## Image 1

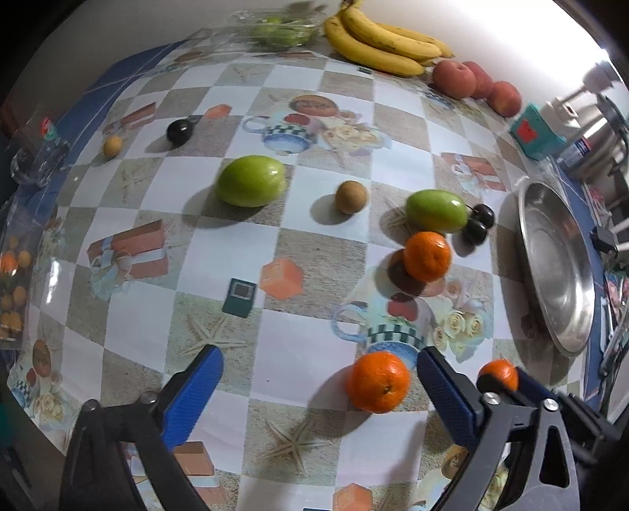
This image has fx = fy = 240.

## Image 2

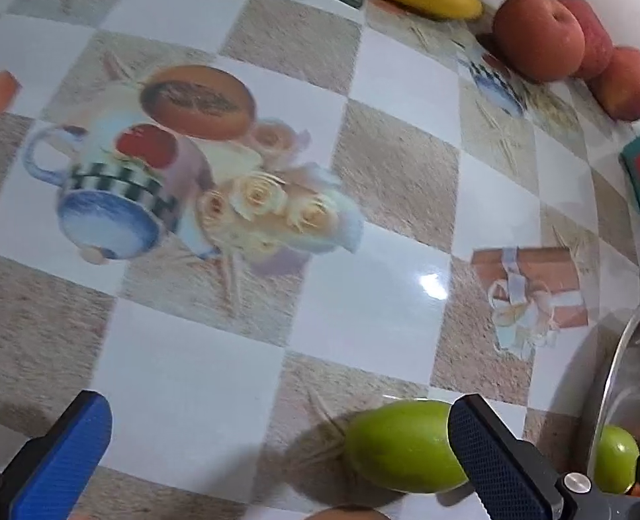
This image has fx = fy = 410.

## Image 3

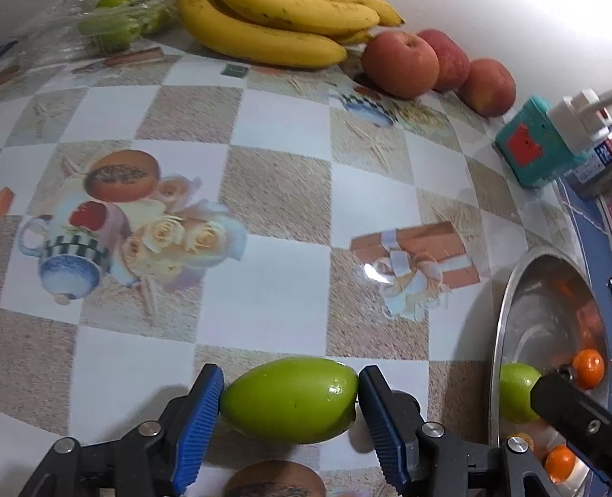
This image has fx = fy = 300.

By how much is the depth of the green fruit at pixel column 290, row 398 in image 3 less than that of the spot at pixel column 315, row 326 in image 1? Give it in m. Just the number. 0.061
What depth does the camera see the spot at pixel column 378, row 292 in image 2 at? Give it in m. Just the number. 0.169
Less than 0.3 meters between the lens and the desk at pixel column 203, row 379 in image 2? yes
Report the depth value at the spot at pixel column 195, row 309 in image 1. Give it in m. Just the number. 0.152
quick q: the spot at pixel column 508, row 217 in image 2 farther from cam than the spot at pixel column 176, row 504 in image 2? yes
